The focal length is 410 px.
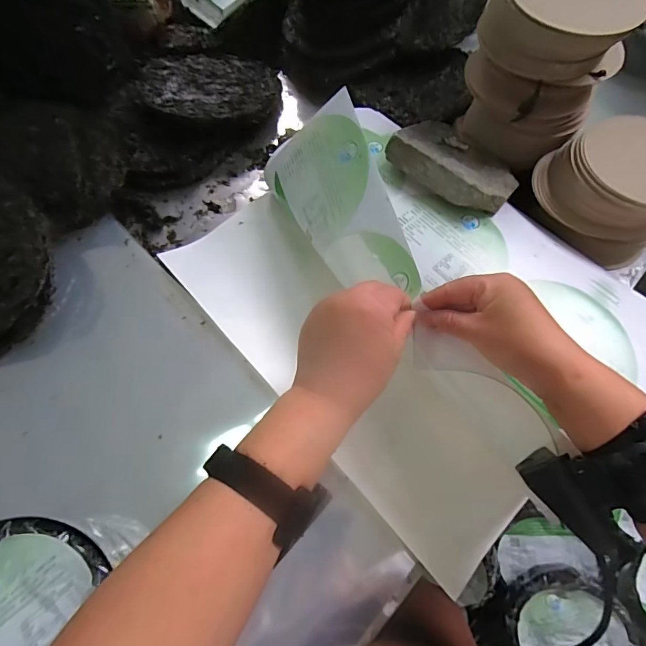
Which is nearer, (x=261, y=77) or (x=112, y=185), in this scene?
(x=112, y=185)

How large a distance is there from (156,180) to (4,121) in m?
0.18

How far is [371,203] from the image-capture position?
40.6 cm

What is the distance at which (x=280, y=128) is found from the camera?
0.68 metres

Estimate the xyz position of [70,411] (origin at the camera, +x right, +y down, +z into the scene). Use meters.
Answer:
(-0.265, 0.093, 0.429)

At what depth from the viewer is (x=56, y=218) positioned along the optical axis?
0.51 metres

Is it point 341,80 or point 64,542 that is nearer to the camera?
point 64,542

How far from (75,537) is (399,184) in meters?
0.48

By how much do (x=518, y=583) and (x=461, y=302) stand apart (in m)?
0.61

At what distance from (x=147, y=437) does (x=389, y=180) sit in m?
0.40

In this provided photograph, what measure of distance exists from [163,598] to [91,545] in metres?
0.18

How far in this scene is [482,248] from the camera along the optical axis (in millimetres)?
464

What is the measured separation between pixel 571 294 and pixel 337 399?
31.5 centimetres

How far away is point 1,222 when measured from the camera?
427 millimetres

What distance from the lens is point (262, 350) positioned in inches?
18.21

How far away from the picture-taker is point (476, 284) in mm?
313

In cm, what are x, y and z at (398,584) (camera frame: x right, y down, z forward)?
(7.1, 24.4, 38.2)

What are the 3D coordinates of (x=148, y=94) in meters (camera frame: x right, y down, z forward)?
(-0.248, -0.324, 0.583)

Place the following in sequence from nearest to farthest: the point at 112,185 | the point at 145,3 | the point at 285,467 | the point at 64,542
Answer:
the point at 285,467 → the point at 64,542 → the point at 112,185 → the point at 145,3

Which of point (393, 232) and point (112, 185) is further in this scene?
point (112, 185)

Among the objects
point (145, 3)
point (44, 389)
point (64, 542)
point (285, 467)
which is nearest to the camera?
point (285, 467)

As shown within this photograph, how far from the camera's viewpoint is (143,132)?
594mm

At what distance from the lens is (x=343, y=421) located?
278 mm
